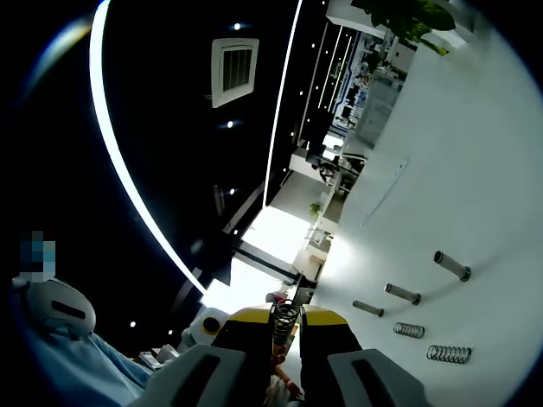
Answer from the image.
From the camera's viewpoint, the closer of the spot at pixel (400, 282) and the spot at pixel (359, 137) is the spot at pixel (400, 282).
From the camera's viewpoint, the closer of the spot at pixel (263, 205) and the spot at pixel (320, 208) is the spot at pixel (320, 208).
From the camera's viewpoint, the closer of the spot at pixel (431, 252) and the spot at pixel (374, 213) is the spot at pixel (431, 252).
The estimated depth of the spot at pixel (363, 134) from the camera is 97.9 cm.
